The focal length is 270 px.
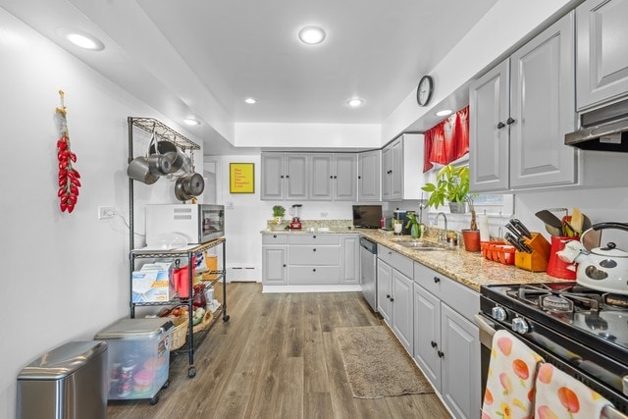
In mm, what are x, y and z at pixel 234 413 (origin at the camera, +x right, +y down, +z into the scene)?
(-507, 1294, 1691)

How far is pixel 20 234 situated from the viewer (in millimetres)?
1307

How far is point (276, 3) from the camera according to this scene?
1642 mm

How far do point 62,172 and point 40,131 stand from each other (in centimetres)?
22

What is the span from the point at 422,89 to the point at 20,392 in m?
3.41

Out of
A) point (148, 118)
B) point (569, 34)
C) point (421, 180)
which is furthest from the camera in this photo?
point (421, 180)

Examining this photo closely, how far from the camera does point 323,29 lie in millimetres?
1901

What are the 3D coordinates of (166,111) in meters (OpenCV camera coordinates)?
(-1.39, -0.92, 2.51)

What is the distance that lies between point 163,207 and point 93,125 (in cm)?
75

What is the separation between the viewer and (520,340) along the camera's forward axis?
1023 millimetres

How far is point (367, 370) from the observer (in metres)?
2.10

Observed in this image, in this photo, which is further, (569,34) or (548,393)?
(569,34)

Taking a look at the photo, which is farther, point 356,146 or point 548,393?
point 356,146

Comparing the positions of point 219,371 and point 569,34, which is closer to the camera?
point 569,34

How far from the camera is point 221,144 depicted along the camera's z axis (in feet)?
12.7

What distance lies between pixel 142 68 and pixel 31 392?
1847mm

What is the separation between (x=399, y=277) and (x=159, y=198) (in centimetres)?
233

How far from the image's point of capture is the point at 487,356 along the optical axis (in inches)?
47.5

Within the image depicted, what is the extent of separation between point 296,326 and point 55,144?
2.51 m

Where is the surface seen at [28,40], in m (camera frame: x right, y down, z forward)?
(-1.44, -0.85, 1.35)

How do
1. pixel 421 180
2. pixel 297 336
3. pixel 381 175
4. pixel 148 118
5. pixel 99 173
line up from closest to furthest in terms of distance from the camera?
pixel 99 173, pixel 148 118, pixel 297 336, pixel 421 180, pixel 381 175

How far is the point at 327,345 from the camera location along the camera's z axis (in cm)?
249

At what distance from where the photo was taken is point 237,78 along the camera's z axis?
2.64 m
